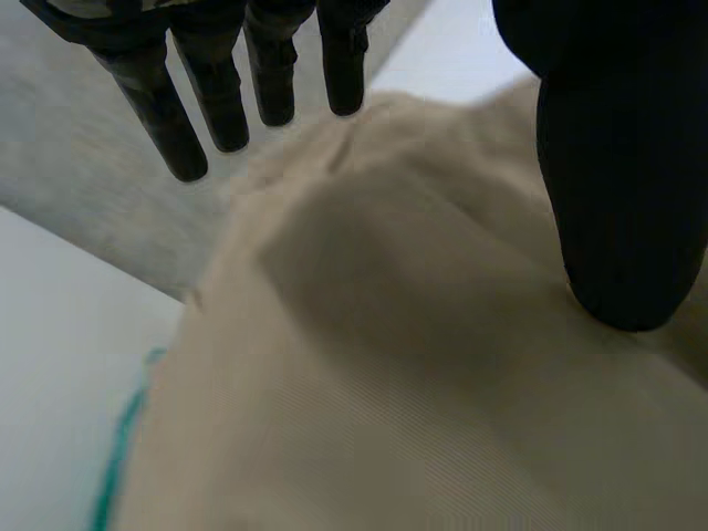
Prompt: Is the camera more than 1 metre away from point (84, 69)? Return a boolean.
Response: false

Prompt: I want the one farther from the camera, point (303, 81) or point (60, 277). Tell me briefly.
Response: The farther one is point (303, 81).

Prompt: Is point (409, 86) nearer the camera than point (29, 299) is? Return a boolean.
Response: false

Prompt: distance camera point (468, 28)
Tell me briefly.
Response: Point (468, 28) sits about 0.395 metres away.

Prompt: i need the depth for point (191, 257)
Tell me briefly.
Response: The camera is 0.537 metres from point (191, 257).

